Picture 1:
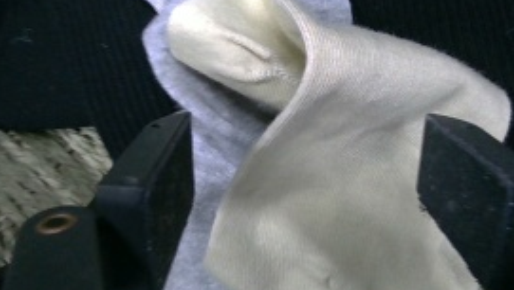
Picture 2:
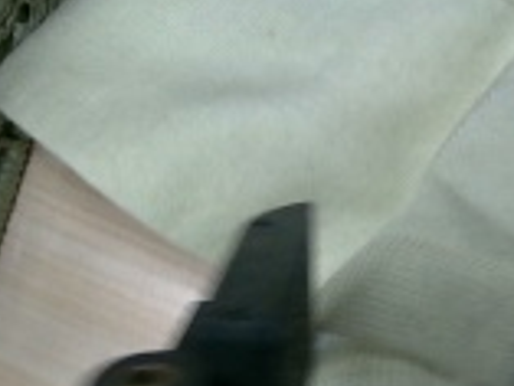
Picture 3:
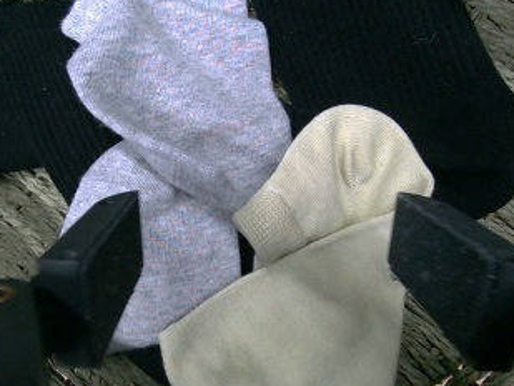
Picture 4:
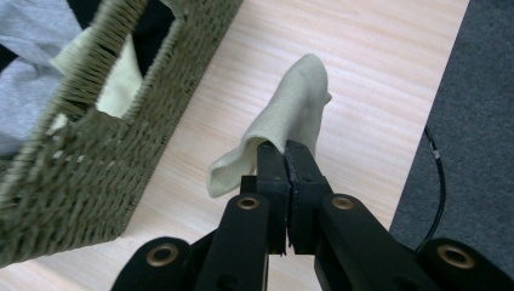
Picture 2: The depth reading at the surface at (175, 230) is 16.7 centimeters.
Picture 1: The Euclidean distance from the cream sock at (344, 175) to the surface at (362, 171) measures 1.0 centimeters.
